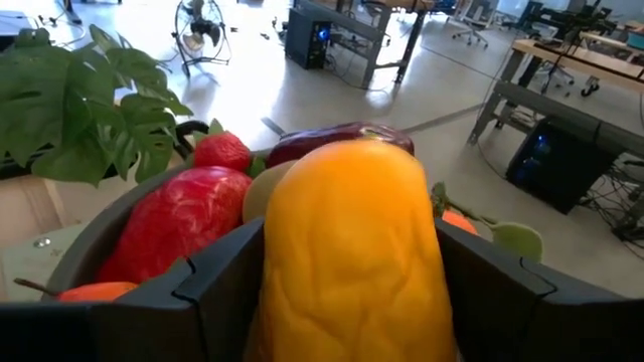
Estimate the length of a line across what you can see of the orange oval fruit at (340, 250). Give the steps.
Real size ≈ 4.5 cm
Edge pixels: (265, 250), (440, 250)
Apparent size = 440 - 265 = 175 px
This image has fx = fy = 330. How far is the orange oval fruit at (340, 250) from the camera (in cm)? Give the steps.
Distance from the camera = focal length * real size / apparent size = 330 * 4.5 / 175 = 8.5 cm
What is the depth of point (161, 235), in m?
0.142
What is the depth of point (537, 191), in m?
2.306
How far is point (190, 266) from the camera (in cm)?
7.1
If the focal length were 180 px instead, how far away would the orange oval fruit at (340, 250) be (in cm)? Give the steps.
Distance from the camera = focal length * real size / apparent size = 180 * 4.5 / 175 = 4.6 cm
